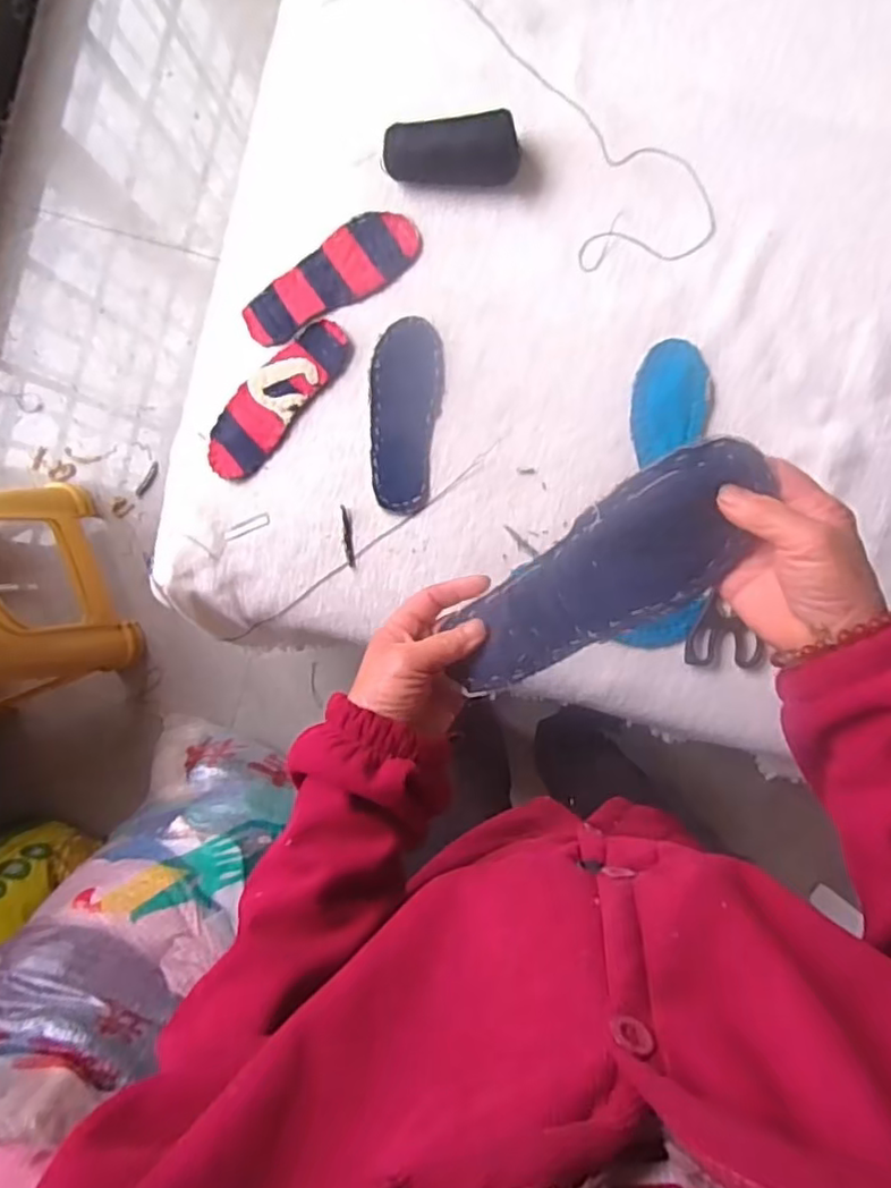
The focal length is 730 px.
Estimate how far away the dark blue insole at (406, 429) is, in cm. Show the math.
Edge pixels: (407, 316), (407, 515)
True span ≈ 22.9 cm
Apparent span = 515 - 316 = 199 px
Distance = focal length × true span / apparent span = 730 × 22.9 / 199 = 84.0 cm
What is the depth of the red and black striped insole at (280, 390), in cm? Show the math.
Edge pixels: (338, 325), (213, 471)
True span ≈ 22.6 cm
Apparent span = √((338 - 213)² + (471 - 325)²) = 192 px
Distance = focal length × true span / apparent span = 730 × 22.6 / 192 = 85.9 cm
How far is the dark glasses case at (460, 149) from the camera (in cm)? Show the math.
Edge pixels: (383, 164), (520, 145)
True span ≈ 15.3 cm
Apparent span = √((520 - 383)² + (164 - 145)²) = 138 px
Distance = focal length × true span / apparent span = 730 × 15.3 / 138 = 80.9 cm
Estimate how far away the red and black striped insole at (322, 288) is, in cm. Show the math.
Edge pixels: (248, 329), (416, 224)
True span ≈ 22.8 cm
Apparent span = √((416 - 248)² + (329 - 224)²) = 198 px
Distance = focal length × true span / apparent span = 730 × 22.8 / 198 = 84.1 cm
